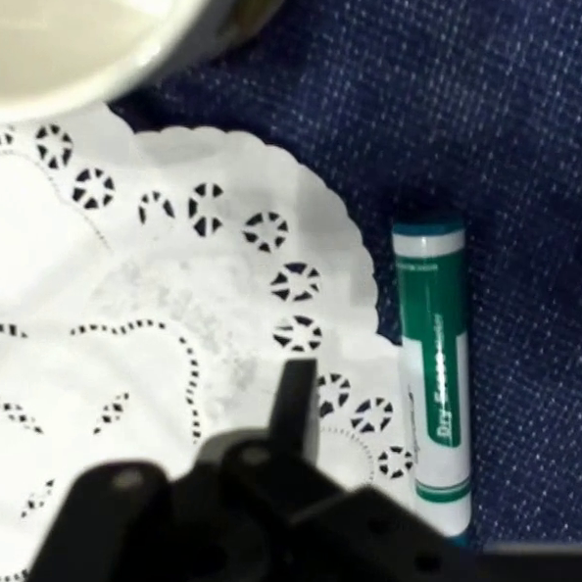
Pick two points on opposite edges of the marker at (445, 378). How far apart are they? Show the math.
Physical size ≈ 1.8 cm
Edge pixels: (404, 380), (468, 378)
Size in pixels = sqrt((468 - 404)^2 + (380 - 378)^2) = 64 px
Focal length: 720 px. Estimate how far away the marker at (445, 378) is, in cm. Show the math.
Depth = focal length * physical size / size in pixels = 720 * 1.8 / 64 = 20.2 cm
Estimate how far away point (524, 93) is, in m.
0.186
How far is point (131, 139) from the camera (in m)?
0.200
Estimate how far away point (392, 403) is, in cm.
21.8
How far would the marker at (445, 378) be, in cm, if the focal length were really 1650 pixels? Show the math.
Depth = focal length * physical size / size in pixels = 1650 * 1.8 / 64 = 46.4 cm
